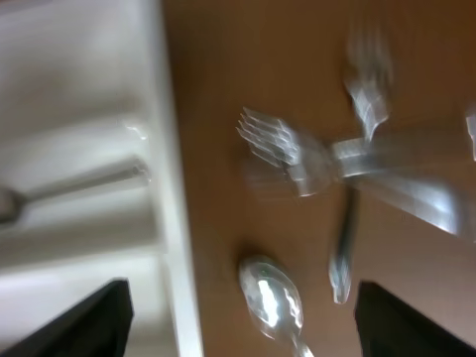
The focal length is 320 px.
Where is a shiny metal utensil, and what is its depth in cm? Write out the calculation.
Pixel: (270, 292)
Edge pixels: (252, 317), (300, 300)
Span in pixels = sqrt((300 - 252)^2 + (317 - 300)^2) = 51 px
Real span: about 4.3 cm
Depth = focal length * real span / span in pixels = 320 * 4.3 / 51 = 27.0 cm
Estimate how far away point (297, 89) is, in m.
0.27
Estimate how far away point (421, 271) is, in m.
0.25
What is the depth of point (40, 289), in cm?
30.5
